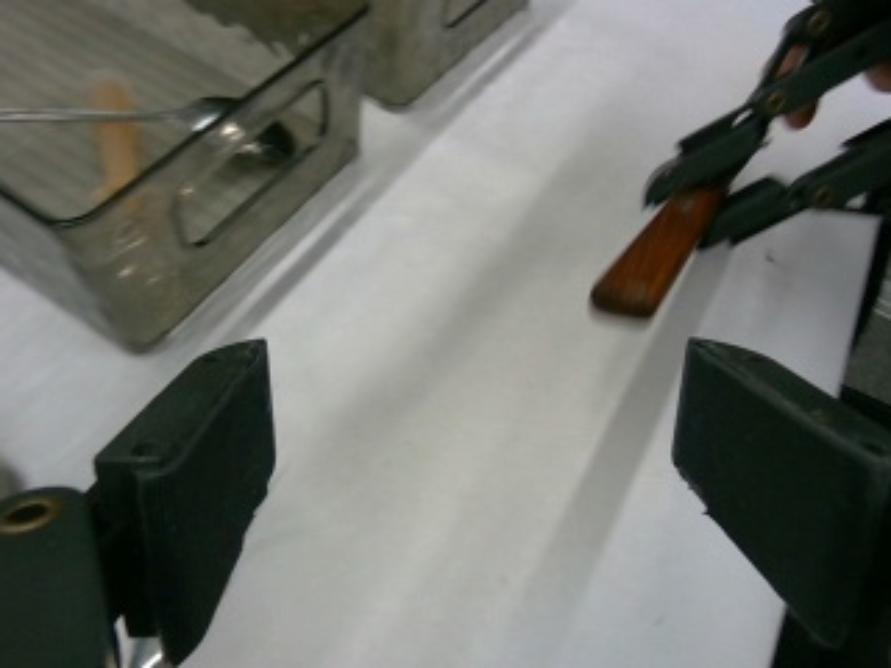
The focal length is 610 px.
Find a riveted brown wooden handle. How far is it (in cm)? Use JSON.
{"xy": [672, 224], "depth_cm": 20.0}
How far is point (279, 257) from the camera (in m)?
0.27
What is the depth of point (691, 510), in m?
0.23
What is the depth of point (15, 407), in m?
0.22
